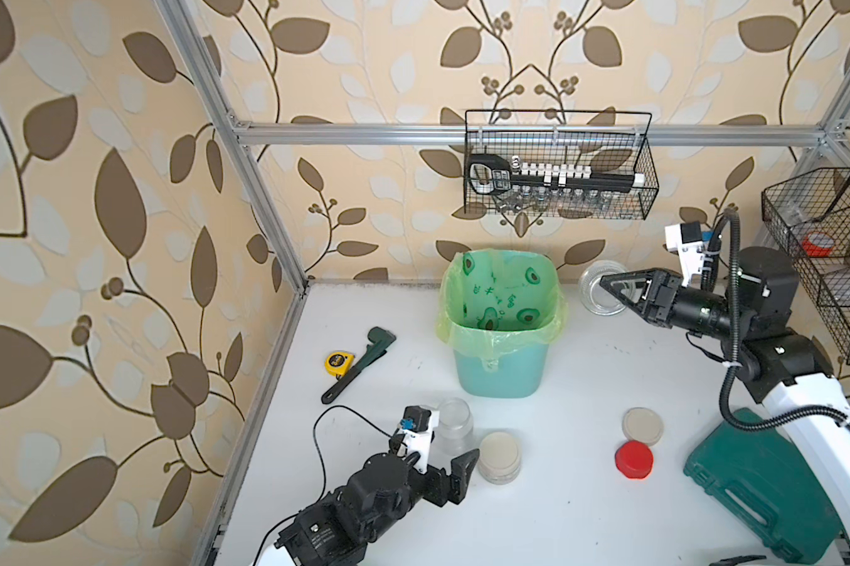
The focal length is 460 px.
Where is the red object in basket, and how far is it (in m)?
(819, 244), 0.817 m
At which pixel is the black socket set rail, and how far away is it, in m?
(488, 173), 0.854 m
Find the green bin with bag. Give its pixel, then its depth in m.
(501, 310), 1.043 m
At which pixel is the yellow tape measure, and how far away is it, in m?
(337, 363), 1.035 m
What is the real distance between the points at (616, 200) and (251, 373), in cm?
87.3
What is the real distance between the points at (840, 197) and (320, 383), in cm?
110.9
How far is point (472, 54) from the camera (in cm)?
83.0
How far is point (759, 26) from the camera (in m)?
0.796
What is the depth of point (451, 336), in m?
0.827
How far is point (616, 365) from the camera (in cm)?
108.1
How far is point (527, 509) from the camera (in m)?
0.857
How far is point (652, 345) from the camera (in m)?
1.098
